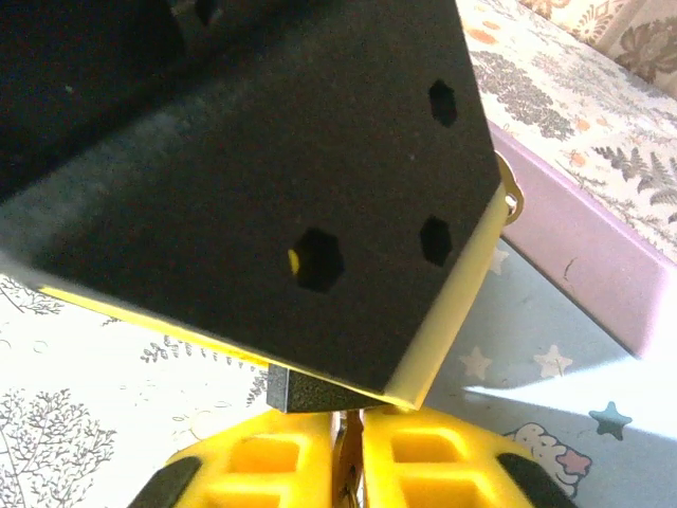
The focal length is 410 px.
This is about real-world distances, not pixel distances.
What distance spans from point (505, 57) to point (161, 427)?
0.429 metres

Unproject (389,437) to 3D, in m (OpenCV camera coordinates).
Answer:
(0.008, 0.031, 0.070)

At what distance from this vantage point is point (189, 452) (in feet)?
0.220

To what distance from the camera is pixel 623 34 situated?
0.461 meters

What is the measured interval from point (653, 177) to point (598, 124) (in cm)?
6.7

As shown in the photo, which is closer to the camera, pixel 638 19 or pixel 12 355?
pixel 12 355

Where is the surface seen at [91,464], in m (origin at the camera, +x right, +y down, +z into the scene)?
(-0.085, 0.071, 0.138)

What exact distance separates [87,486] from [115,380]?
0.116 feet

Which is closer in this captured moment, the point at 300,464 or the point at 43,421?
the point at 300,464

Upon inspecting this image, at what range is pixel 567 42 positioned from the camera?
18.48 inches

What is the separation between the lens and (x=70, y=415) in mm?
145

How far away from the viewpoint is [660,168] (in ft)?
1.140

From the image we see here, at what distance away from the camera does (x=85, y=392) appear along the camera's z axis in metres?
0.150

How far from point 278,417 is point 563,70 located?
1.557 ft

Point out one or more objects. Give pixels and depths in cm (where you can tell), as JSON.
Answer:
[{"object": "key", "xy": [345, 450]}, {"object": "padlock", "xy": [309, 389], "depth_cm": 6.9}]

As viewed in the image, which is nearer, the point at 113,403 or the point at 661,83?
the point at 113,403

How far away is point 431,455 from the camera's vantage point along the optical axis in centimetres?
7.3

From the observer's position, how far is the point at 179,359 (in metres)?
0.165
